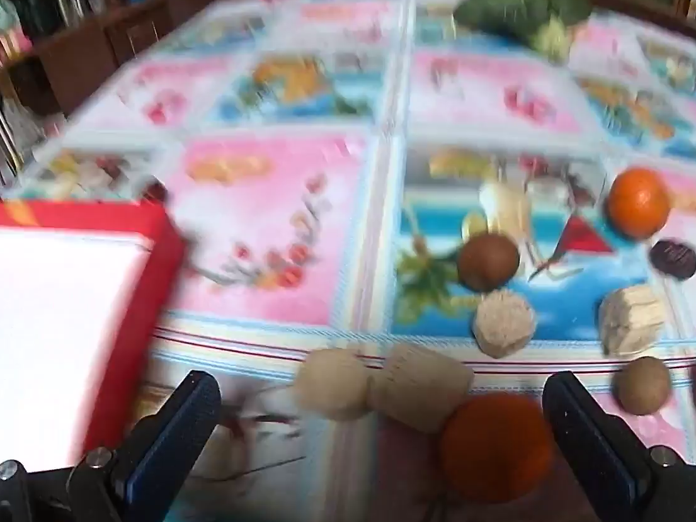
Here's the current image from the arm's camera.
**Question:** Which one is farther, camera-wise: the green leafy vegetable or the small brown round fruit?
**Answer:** the green leafy vegetable

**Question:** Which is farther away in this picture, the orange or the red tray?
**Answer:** the red tray

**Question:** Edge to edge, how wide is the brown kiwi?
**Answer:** 2.6 centimeters

